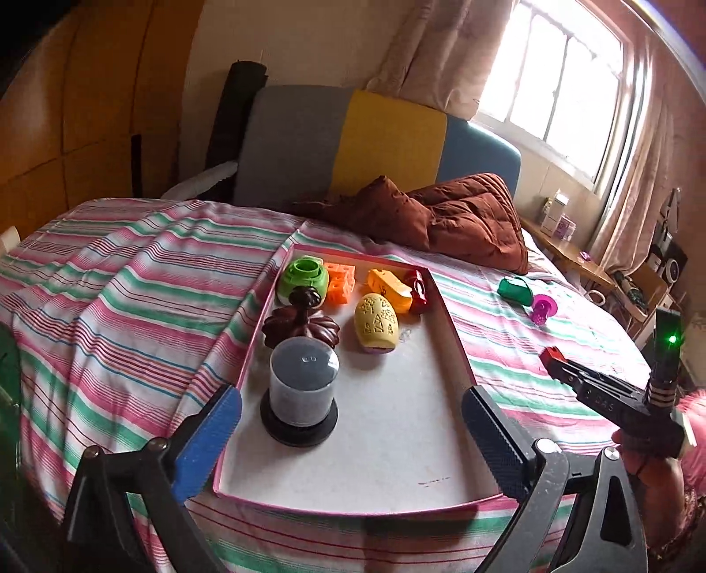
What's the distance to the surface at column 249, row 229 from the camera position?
41.4 cm

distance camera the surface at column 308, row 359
15.7 cm

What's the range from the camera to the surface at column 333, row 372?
15.4 cm

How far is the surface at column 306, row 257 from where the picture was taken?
31.7 cm

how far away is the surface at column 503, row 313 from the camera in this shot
39.0 cm

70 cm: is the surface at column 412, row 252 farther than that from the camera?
no

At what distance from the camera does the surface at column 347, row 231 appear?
47.8 cm

